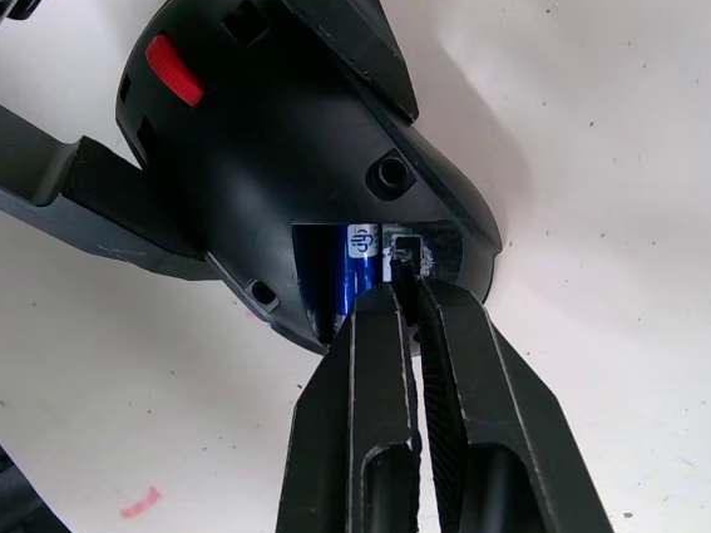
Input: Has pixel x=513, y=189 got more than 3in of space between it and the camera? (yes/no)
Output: yes
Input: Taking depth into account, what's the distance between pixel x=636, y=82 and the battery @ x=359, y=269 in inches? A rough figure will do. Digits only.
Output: 3
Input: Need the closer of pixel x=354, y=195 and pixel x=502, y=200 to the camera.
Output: pixel x=354, y=195
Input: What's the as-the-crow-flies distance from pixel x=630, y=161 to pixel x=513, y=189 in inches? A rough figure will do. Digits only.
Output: 1
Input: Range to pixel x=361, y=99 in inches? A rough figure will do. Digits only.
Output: 4
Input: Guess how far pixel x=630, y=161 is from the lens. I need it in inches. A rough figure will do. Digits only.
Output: 4
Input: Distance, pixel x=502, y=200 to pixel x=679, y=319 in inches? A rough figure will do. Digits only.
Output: 2
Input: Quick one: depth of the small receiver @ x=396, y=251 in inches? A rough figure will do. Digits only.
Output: 4
